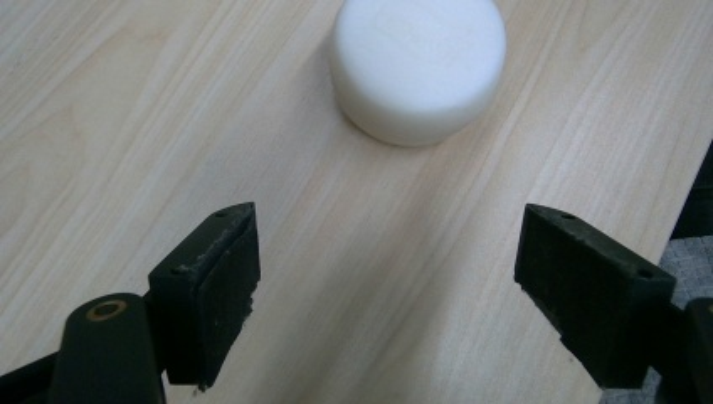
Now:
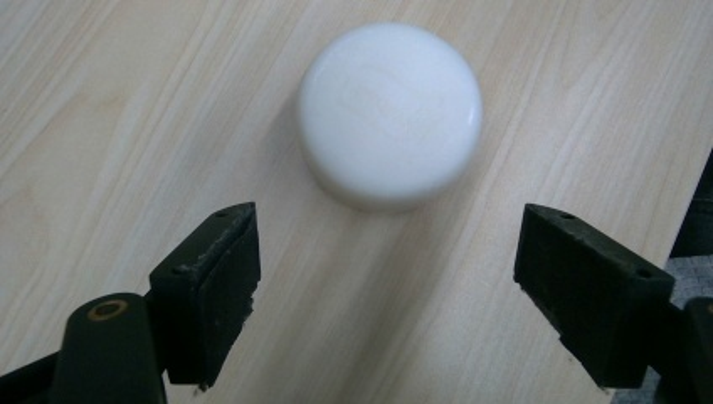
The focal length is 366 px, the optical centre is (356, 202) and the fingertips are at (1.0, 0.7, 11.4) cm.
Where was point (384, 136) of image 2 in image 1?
[414, 57]
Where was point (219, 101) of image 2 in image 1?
[255, 41]
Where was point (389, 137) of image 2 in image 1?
[418, 58]
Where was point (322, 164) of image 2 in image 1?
[352, 81]
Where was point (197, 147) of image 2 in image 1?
[232, 80]
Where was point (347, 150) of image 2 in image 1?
[378, 68]
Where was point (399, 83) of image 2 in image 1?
[430, 12]
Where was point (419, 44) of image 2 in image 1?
out of view
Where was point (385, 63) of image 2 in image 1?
out of view
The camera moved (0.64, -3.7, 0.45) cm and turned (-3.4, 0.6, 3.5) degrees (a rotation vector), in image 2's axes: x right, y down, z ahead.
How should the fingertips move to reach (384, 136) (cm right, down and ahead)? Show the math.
Same point in image 1: (414, 57)
Lens distortion: small
Without the rotation = (414, 57) rotated by (3.4, -0.6, -3.5) degrees = (402, 28)
Disparity in y = 28 - 136 = -108 px
Pixels from centre = 28 - 202 = -174 px
Depth = (focal length · move down - pixels from centre · move ahead) / disparity = (366 · (-3.7) - (-174) · 0.45) / (-108) = (-1354.2 - (-78.3)) / (-108) = -1275.9 / (-108) = 11.8 cm
Right of the camera = (x - centre x) · depth / focal length = (384 - 356) · 11.8 / 366 = 0.9 cm
Down from the camera = (y - centre y) · depth / focal length = (136 - 202) · 11.8 / 366 = -2.1 cm
From the fingertips = (right, down, depth) - fingertips = (0.9, -2.1, 11.8) - (1.0, 0.7, 11.4) = (-0.1, -2.8, 0.4) cm
Between the fingers? no
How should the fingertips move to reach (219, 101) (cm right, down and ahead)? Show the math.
Same point in image 1: (255, 41)
Lens distortion: small
Without the rotation = (255, 41) rotated by (3.4, -0.6, -3.5) degrees = (237, 21)
Disparity in y = 21 - 101 = -80 px
Pixels from centre = 21 - 202 = -181 px
Depth = (focal length · move down - pixels from centre · move ahead) / disparity = (366 · (-3.7) - (-181) · 0.45) / (-80) = (-1354.2 - (-81.45)) / (-80) = -1272.75 / (-80) = 15.9 cm
Right of the camera = (x - centre x) · depth / focal length = (219 - 356) · 15.9 / 366 = -6.0 cm
Down from the camera = (y - centre y) · depth / focal length = (101 - 202) · 15.9 / 366 = -4.4 cm
From the fingertips = (right, down, depth) - fingertips = (-6.0, -4.4, 15.9) - (1.0, 0.7, 11.4) = (-7.0, -5.1, 4.5) cm
Between the fingers? no
